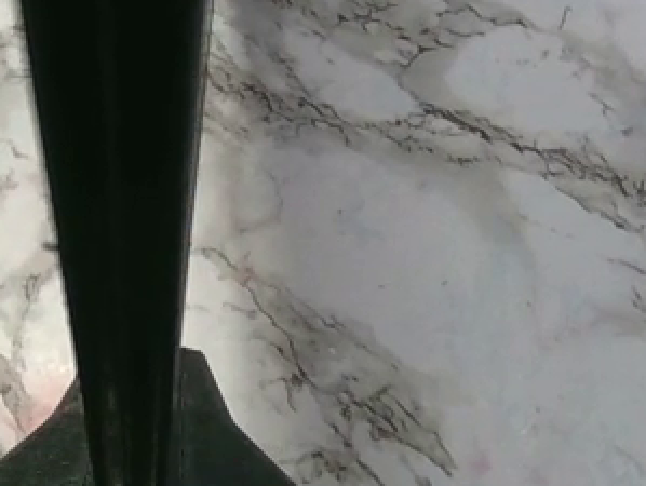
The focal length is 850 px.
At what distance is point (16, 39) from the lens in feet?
1.445

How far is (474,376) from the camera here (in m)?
0.317

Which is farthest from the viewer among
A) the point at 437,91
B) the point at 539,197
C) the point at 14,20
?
the point at 14,20

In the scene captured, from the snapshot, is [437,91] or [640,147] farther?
[437,91]

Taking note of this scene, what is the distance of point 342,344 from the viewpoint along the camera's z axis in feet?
1.094

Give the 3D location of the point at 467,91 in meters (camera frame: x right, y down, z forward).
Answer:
(0.057, -0.061, 0.358)

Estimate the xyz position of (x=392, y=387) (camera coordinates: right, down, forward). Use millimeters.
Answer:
(25, 54, 323)

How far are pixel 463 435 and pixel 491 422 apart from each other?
1.1 cm

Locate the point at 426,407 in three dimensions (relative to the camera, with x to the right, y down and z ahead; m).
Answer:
(0.037, 0.060, 0.317)

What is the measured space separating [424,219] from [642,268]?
0.258ft

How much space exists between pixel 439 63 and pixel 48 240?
19.3cm

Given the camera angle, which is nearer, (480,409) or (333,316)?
(480,409)

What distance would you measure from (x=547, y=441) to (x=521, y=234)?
0.076 metres

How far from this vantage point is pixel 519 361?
1.033 ft

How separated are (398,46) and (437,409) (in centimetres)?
15.6

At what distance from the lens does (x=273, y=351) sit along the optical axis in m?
0.340

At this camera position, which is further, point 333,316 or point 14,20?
point 14,20

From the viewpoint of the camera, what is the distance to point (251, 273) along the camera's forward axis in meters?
0.354

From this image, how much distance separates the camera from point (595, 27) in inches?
13.90

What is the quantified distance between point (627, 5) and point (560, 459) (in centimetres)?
17.8

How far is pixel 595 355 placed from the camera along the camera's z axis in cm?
31.0

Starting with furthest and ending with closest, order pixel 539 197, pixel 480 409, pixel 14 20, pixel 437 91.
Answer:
1. pixel 14 20
2. pixel 437 91
3. pixel 539 197
4. pixel 480 409

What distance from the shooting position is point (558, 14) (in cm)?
35.9
